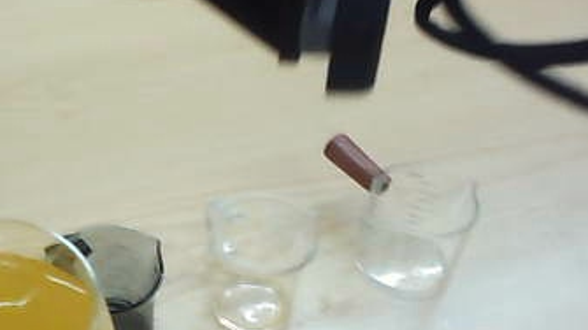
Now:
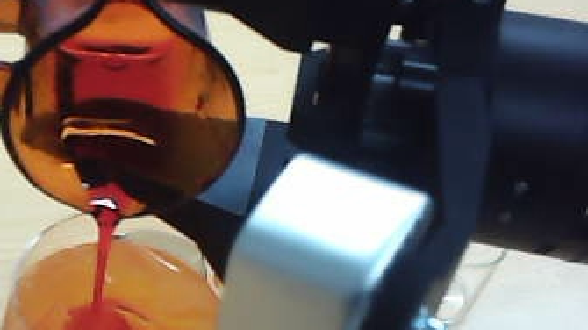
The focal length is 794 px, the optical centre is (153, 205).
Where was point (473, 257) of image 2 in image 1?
[454, 224]
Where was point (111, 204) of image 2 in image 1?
moved
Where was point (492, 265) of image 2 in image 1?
[474, 232]
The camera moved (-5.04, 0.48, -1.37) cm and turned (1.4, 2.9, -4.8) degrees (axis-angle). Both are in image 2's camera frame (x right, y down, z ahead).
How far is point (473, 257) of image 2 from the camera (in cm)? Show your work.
In image 1: (454, 224)
Lens distortion: small
Without the rotation = (454, 224) rotated by (-1.4, -2.9, 4.8) degrees = (406, 266)
Disparity in x = 406 - 473 = -67 px
Pixels from centre = 406 - 153 = 253 px
Depth = (focal length × move right - pixels from centre × move ahead) / disparity = (794 × (-5.04) - 253 × (-1.37)) / (-67) = (-4001.76 - (-346.61)) / (-67) = -3655.15 / (-67) = 54.6 cm
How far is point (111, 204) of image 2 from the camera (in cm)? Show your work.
In image 1: it moved, so can't triangulate
Depth ≈ 21.4 cm
